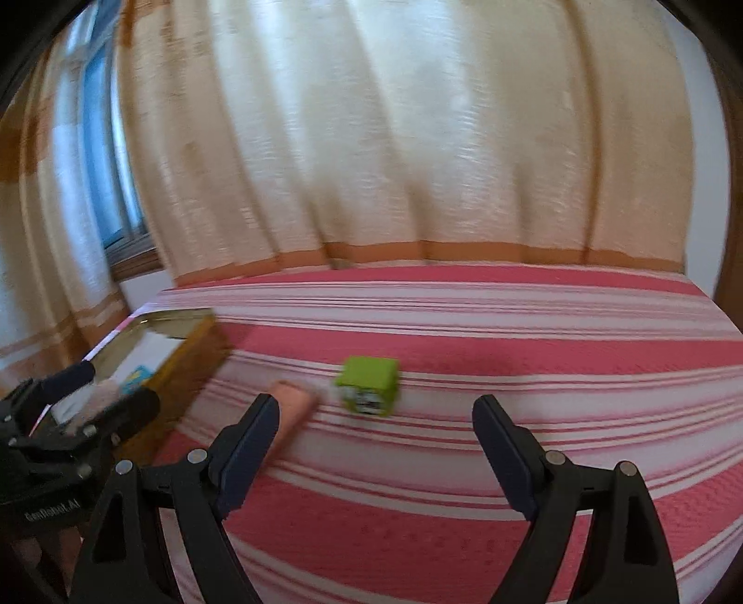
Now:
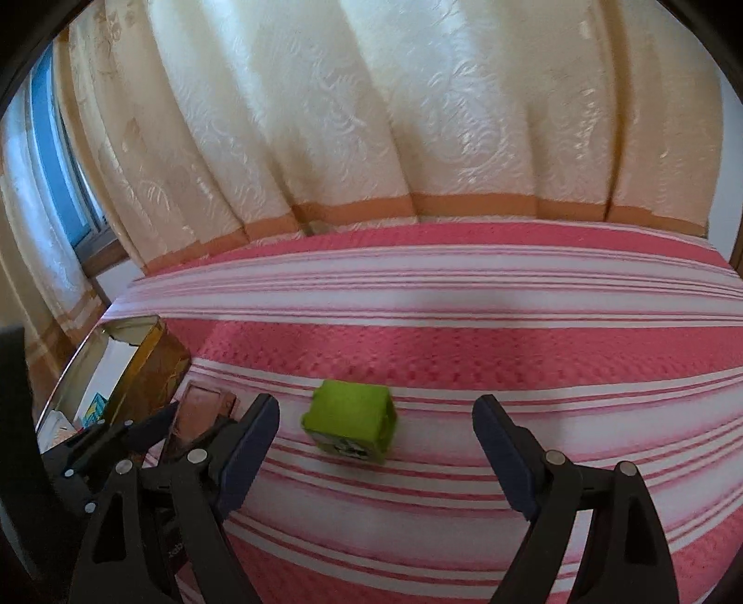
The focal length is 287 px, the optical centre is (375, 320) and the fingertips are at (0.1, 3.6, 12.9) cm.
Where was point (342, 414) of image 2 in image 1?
[364, 374]
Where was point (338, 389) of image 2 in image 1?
[363, 359]
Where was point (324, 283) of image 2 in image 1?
[349, 303]
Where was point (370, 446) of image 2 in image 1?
[385, 396]
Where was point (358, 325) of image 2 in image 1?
[377, 332]
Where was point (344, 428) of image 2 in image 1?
[365, 382]
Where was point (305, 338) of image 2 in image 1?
[333, 339]
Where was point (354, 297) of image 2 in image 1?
[373, 313]
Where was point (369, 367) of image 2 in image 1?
[385, 358]
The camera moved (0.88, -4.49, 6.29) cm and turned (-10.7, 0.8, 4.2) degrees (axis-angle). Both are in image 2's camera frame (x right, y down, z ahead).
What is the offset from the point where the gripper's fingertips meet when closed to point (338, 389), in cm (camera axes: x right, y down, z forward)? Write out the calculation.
Match in image 1: (363, 359)
Lens distortion: small
Corrected for the turn = (363, 359) rotated by (10.7, -0.8, -4.2) degrees = (360, 306)
Parallax in y = 306 − 389 = -83 px
Pixels from centre = 306 − 320 = -14 px
Depth = (focal length × move down − pixels from centre × move ahead) / parallax = (287 × (-4.49) − (-14) × 6.29) / (-83) = (-1288.63 − (-88.06)) / (-83) = -1200.57 / (-83) = 14.5 cm
Right of the camera = (x − centre x) × depth / focal length = (338 − 375) × 14.5 / 287 = -1.9 cm
Down from the camera = (y − centre y) × depth / focal length = (389 − 320) × 14.5 / 287 = 3.5 cm
Offset = (right, down, depth) − fingertips = (-1.9, 3.5, 14.5) − (0.1, 3.6, 12.9) = (-2.0, -0.1, 1.6) cm
Between the fingers? no
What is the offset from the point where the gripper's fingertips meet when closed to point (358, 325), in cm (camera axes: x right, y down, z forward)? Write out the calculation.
Match in image 1: (377, 332)
Lens distortion: small
Corrected for the turn = (377, 332) rotated by (10.7, -0.8, -4.2) degrees = (372, 278)
Parallax in y = 278 − 325 = -47 px
Pixels from centre = 278 − 320 = -42 px
Depth = (focal length × move down − pixels from centre × move ahead) / parallax = (287 × (-4.49) − (-42) × 6.29) / (-47) = (-1288.63 − (-264.18)) / (-47) = -1024.45 / (-47) = 21.8 cm
Right of the camera = (x − centre x) × depth / focal length = (358 − 375) × 21.8 / 287 = -1.3 cm
Down from the camera = (y − centre y) × depth / focal length = (325 − 320) × 21.8 / 287 = 0.4 cm
Offset = (right, down, depth) − fingertips = (-1.3, 0.4, 21.8) − (0.1, 3.6, 12.9) = (-1.4, -3.2, 8.9) cm
Between the fingers? no
